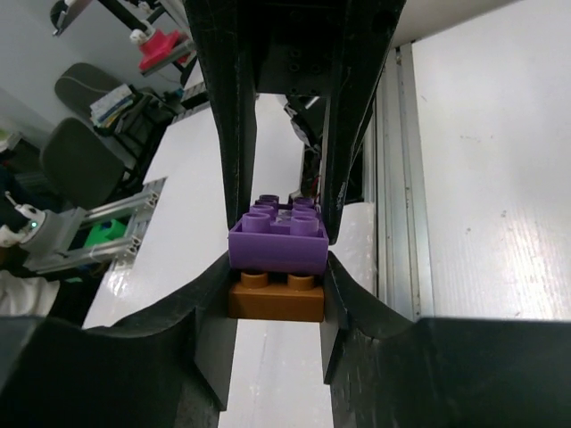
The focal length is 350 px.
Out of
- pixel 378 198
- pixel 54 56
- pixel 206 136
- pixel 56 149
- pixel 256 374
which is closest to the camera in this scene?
pixel 256 374

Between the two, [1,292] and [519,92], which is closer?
[519,92]

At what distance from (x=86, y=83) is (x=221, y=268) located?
9.725 ft

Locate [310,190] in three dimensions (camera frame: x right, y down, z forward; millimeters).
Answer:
(27, -34, 566)

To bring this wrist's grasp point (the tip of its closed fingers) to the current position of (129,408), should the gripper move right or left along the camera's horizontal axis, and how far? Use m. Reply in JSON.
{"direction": "left", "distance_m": 0.019}

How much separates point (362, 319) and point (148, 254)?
703 millimetres

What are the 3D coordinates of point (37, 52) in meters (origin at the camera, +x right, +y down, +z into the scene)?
(-1.703, -1.064, 2.309)

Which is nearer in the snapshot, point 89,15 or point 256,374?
point 256,374

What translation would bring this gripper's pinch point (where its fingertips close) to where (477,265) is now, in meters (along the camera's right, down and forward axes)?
(0.205, 0.039, 0.227)

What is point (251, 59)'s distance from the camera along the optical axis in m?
0.145

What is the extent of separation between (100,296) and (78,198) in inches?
50.84

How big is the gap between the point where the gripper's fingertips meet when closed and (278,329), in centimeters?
33.7

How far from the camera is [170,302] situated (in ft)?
0.285

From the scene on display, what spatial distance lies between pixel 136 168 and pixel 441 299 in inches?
96.31

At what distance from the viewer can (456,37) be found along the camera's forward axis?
0.587 metres

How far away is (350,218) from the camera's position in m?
0.485

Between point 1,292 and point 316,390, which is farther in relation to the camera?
point 1,292

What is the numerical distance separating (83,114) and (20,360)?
2.976 m

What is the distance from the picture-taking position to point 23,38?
2240mm

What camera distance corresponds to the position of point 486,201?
40.9 centimetres

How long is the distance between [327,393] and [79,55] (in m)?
3.052

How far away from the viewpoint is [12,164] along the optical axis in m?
2.317

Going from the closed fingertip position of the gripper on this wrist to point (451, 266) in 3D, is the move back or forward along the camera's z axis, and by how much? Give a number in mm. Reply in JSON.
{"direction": "forward", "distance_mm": 242}

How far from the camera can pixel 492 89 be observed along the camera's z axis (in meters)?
0.490

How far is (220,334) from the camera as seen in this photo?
9.9 cm

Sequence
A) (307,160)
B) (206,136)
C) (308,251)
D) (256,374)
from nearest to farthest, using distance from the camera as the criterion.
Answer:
1. (308,251)
2. (256,374)
3. (307,160)
4. (206,136)

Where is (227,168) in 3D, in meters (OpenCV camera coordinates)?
(-0.025, -0.016, 0.132)
